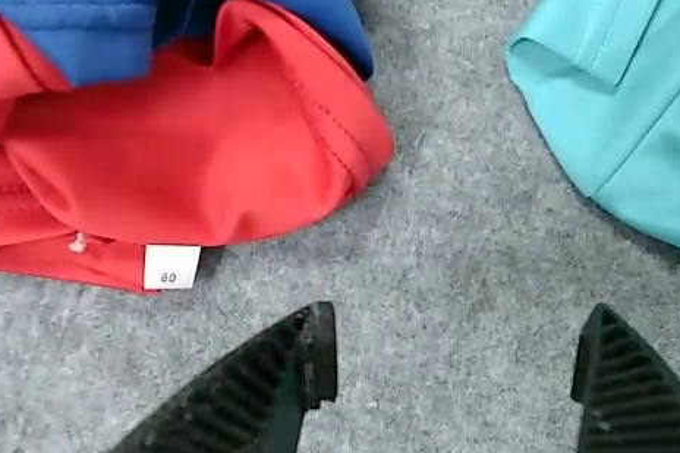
Not the length, the width: how wide is the white size tag (millimeters)? Looks like 15 millimeters.
i need the depth for the white size tag
Give it in millimeters. Estimated at 202 millimeters.
